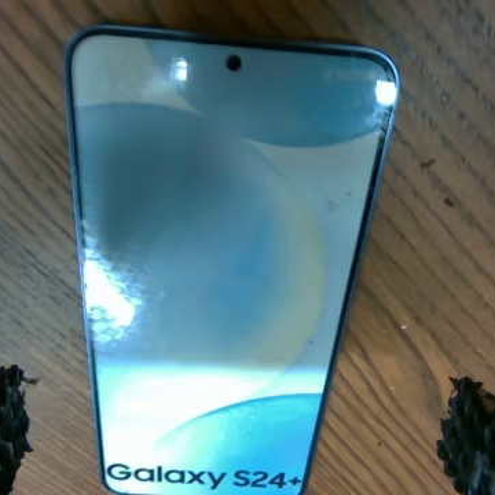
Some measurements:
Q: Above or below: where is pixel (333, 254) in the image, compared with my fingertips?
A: Pixel (333, 254) appears above the fingertips in the image.
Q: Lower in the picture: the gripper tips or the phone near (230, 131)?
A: In the picture, the gripper tips appear lower than the phone near (230, 131).
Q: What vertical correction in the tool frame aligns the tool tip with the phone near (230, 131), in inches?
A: That's 2.0 inches up, gripper frame.
